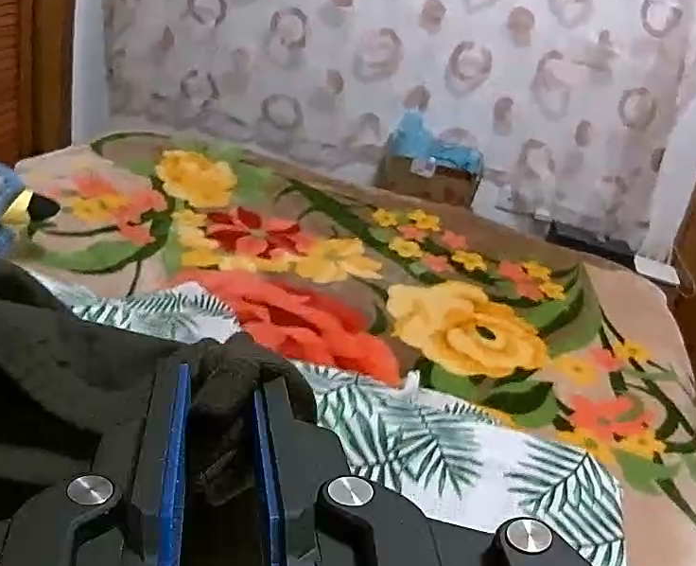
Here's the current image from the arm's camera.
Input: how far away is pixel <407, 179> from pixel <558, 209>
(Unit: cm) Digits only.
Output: 57.0
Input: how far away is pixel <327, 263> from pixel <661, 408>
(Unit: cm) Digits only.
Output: 67.7
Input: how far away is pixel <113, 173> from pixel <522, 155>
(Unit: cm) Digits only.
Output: 133.9
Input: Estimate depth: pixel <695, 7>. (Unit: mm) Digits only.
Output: 1569
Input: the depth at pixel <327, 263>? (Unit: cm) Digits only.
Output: 110.6
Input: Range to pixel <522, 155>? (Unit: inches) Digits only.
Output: 76.2
